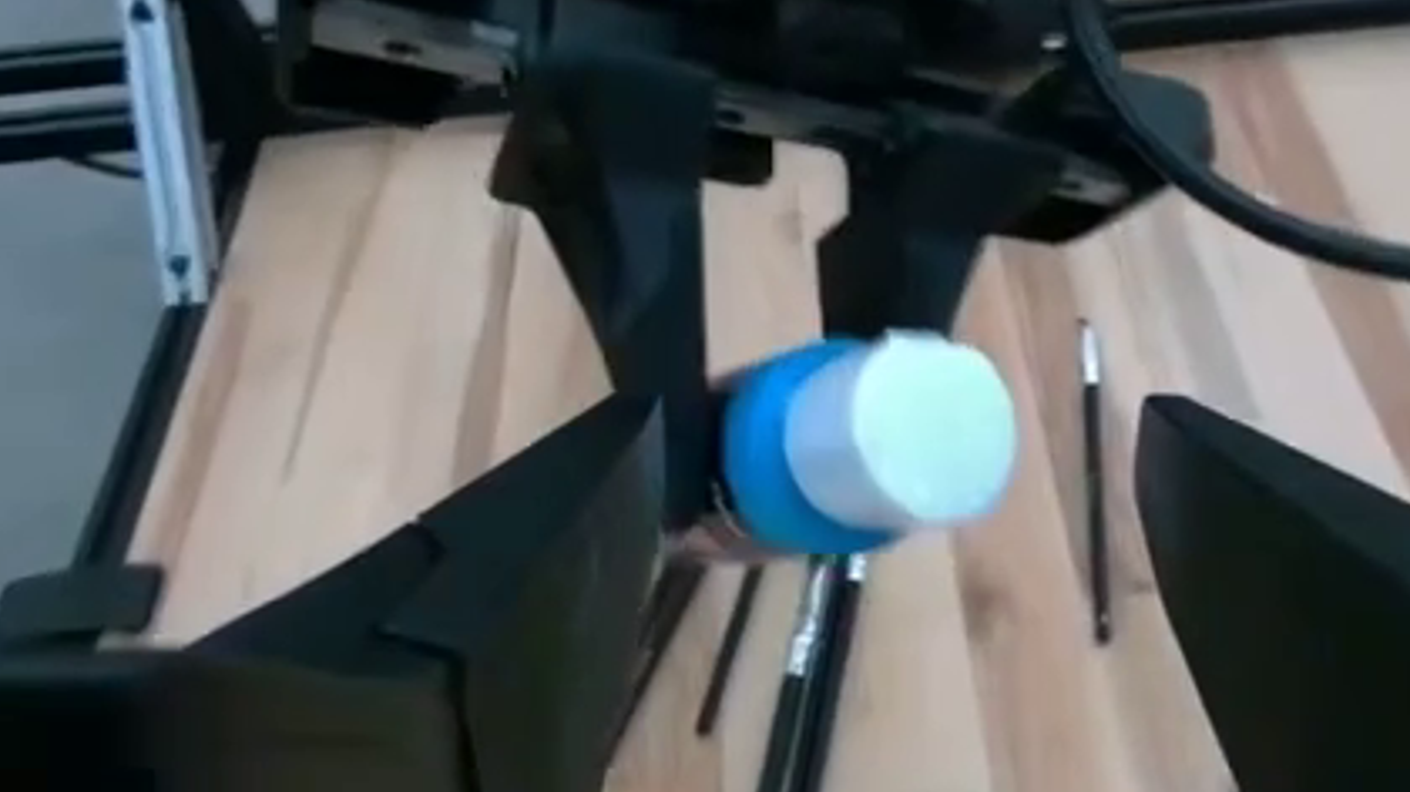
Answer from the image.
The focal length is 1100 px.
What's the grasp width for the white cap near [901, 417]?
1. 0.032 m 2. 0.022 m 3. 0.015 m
1
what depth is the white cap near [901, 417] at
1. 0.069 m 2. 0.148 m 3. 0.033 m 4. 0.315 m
2
